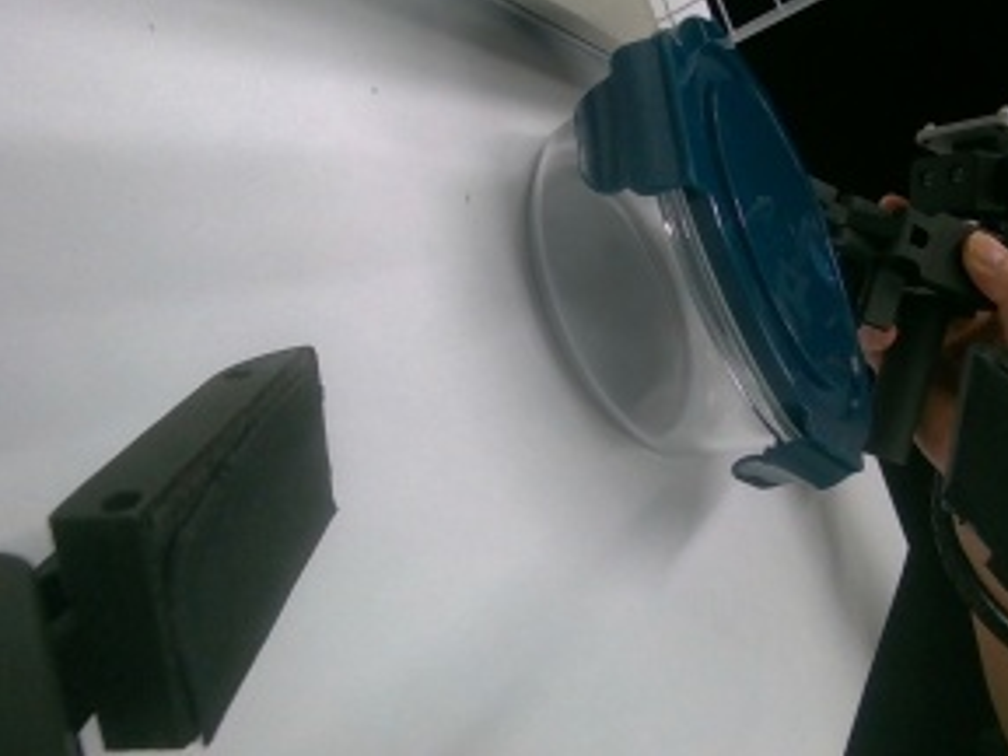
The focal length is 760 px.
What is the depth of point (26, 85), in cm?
12.1
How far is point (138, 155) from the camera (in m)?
0.134
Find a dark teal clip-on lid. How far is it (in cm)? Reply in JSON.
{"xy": [768, 246], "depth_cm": 21.6}
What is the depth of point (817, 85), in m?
1.179
